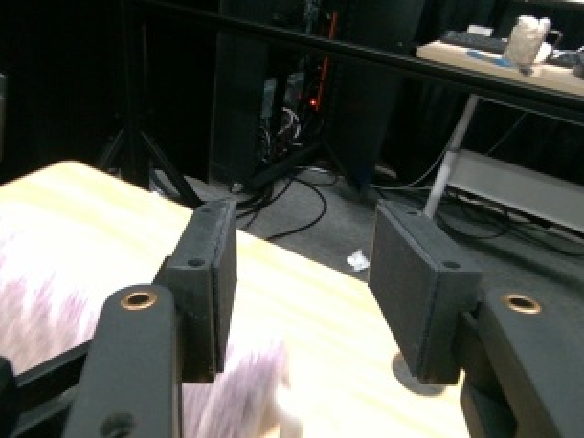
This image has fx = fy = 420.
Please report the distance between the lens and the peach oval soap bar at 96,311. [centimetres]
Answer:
not in view
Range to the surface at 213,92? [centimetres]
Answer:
145 centimeters
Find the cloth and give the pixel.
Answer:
18,278
